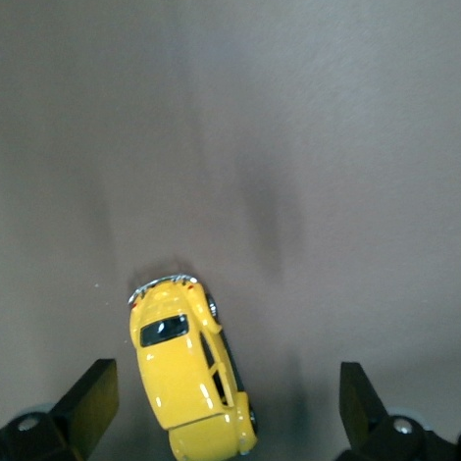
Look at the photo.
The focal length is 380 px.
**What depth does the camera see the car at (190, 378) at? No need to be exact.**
It's 19 cm away.

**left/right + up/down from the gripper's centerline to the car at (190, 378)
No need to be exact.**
Correction is 2 cm left and 2 cm down.

